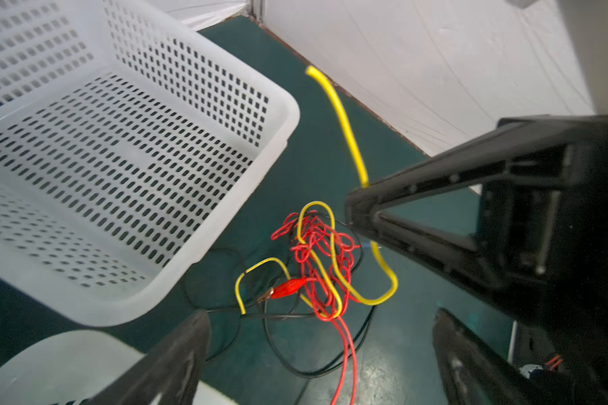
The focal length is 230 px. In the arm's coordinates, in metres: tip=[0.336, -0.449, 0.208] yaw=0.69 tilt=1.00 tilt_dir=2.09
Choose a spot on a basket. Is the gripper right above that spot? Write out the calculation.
Basket: pixel (147, 130)
Going straight down, the gripper lands at: (274, 329)
Error right in the picture ≈ -0.196 m
Error up in the picture ≈ 0.229 m
Picture right, in the arm's axes = (cos(yaw), sin(yaw)) = (cos(0.69), sin(0.69)) = (0.771, 0.637)
Picture up, in the arm's axes = (-sin(yaw), cos(yaw)) = (-0.637, 0.771)
Move = error right · picture right + error up · picture up = -0.196 · (0.771, 0.637) + 0.229 · (-0.637, 0.771) = (-0.297, 0.052) m
New position = tip + move = (0.336, -0.449) + (-0.297, 0.052) = (0.039, -0.397) m
Distance to move = √((-0.297)² + 0.052²) = 0.302 m
Lined up (within 0.02 m)? 0.302 ≥ 0.02, so no
